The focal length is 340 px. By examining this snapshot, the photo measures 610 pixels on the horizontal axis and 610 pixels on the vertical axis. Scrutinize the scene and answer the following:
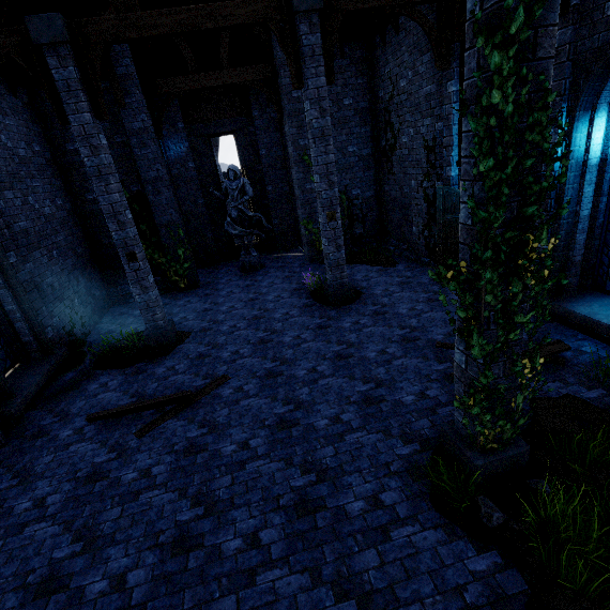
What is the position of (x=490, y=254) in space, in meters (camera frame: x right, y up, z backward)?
(1.58, 0.43, -2.99)

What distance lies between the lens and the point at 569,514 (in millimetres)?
3612

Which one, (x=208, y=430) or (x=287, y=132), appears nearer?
(x=208, y=430)

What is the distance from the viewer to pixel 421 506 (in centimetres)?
403

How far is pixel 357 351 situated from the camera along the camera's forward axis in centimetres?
727

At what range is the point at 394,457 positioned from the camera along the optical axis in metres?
4.70

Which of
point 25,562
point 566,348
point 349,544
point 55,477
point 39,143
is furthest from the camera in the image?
point 39,143

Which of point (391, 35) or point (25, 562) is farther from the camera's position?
point (391, 35)

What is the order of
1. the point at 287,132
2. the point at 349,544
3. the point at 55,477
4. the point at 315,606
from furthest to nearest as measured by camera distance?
the point at 287,132 → the point at 55,477 → the point at 349,544 → the point at 315,606

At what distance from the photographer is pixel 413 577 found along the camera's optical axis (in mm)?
3389

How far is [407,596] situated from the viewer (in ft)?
10.7

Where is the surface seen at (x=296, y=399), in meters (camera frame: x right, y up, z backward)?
(-0.15, -1.69, -6.11)

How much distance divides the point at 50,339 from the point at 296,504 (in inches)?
298

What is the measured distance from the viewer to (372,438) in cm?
506

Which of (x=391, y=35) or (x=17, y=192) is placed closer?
(x=17, y=192)

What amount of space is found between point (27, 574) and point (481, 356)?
566 centimetres

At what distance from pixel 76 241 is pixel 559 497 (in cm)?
1314

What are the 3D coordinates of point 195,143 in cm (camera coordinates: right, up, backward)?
(-462, 676, -1421)

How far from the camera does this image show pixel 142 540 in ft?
13.4

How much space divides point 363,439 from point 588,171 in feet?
18.8

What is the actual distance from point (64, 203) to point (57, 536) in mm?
10077

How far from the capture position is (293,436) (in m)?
5.32

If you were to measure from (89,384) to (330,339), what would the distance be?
5.60m
